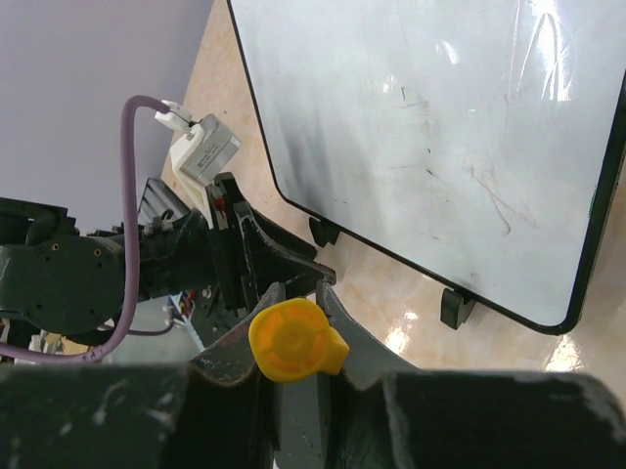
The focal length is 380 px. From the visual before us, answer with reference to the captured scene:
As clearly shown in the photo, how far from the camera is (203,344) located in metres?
0.527

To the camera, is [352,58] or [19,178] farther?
[19,178]

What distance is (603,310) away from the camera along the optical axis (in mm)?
215

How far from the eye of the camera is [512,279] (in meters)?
0.230

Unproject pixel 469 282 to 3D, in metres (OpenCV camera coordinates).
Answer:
(0.106, 0.030, 0.257)

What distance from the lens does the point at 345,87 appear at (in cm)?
26.2

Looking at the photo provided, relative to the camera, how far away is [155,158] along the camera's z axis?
2.609 ft

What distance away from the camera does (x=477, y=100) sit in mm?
200

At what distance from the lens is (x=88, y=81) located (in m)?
0.675

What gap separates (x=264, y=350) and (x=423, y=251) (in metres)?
0.224

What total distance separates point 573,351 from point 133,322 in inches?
29.08

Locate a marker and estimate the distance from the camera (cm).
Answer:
(292, 342), 7.7 cm

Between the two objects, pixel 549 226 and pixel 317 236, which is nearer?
pixel 549 226

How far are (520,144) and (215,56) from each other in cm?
59.0

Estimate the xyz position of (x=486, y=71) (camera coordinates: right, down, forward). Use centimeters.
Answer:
(8.6, -8.3, 18.9)

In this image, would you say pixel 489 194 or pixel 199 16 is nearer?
pixel 489 194

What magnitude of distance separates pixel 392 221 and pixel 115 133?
2.144 feet

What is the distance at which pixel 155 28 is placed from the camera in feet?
2.292
